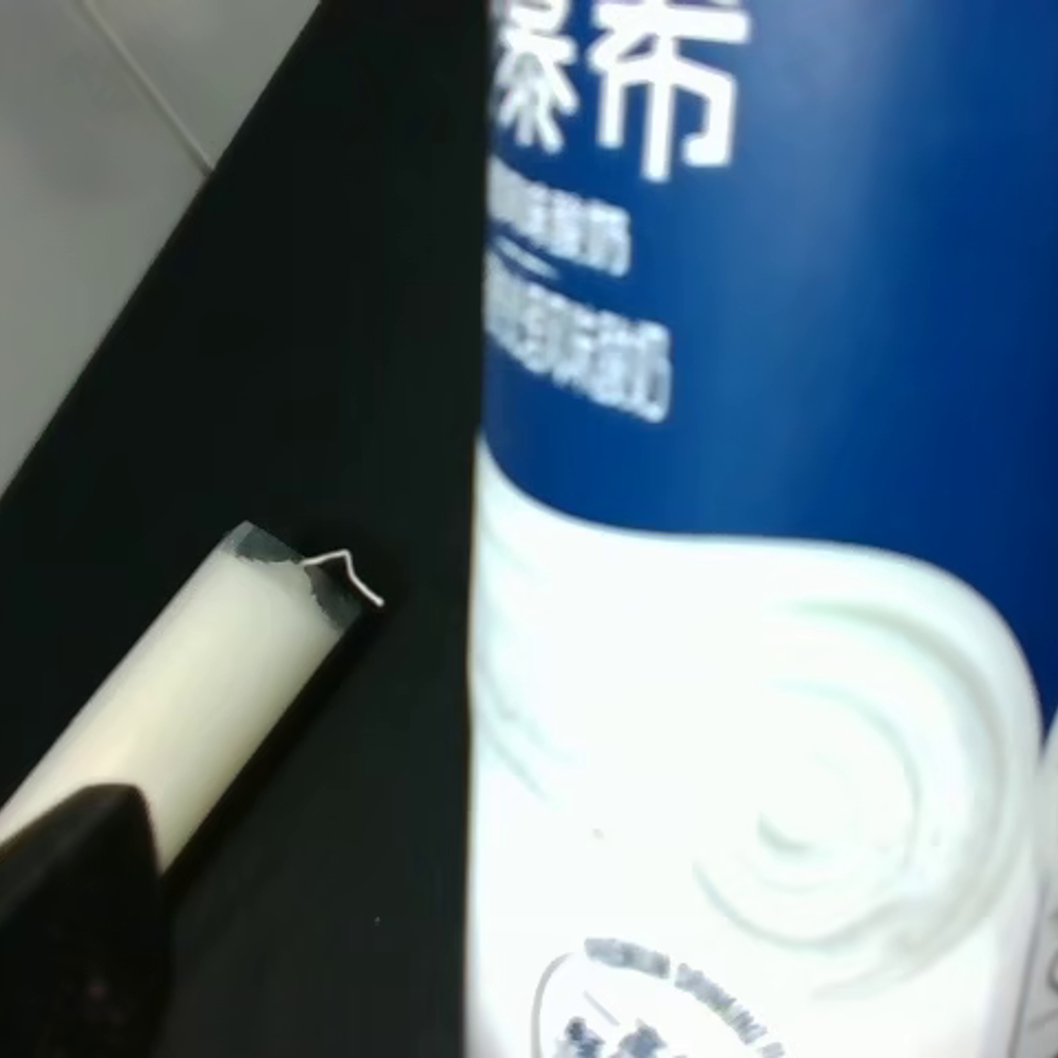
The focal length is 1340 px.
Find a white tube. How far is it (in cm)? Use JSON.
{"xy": [181, 686], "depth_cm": 39.0}
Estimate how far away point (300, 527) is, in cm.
45.0
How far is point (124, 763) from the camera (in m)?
0.38
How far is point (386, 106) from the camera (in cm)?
52.3
